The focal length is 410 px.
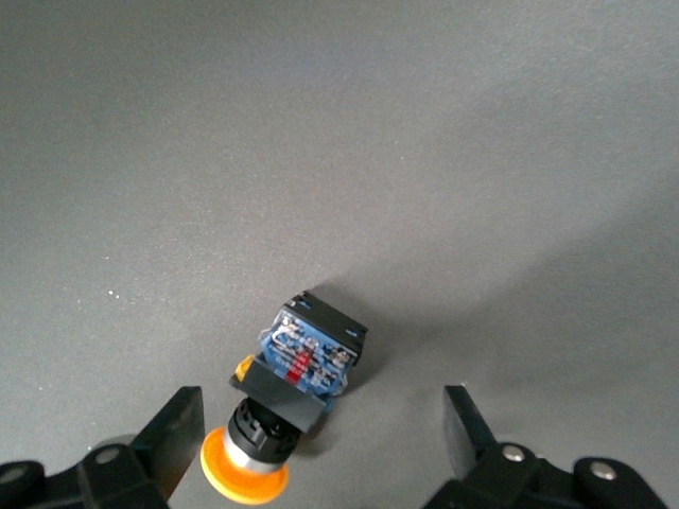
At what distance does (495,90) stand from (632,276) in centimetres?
8.6

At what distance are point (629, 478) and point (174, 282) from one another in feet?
0.571

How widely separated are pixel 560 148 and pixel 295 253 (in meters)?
0.110

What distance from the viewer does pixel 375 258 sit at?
16.8 cm

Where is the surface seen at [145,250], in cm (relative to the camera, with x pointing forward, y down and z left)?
(18.6, -0.2, 9.0)

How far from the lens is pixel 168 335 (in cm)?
19.0

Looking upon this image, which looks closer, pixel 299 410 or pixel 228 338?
pixel 299 410

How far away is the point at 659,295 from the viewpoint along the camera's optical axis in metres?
0.151

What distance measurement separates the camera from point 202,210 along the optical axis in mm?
179

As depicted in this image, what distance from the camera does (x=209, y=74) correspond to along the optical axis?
0.557 feet

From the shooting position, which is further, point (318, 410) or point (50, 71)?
point (50, 71)

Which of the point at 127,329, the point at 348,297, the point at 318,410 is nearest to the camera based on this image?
the point at 318,410

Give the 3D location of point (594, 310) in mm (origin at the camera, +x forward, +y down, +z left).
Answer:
(156, 21, -96)

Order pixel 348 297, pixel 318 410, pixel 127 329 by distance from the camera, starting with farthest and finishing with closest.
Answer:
pixel 127 329 > pixel 348 297 > pixel 318 410

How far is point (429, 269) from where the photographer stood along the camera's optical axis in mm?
165

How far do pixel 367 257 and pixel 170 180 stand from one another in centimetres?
9.3

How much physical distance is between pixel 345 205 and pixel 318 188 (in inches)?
0.51

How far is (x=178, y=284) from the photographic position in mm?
186

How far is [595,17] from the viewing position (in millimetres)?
142

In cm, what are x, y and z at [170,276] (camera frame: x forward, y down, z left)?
(18.6, 0.9, 7.8)

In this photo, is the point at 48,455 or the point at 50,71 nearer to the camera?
the point at 50,71

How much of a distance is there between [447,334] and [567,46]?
116mm

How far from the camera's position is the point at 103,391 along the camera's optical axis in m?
0.201
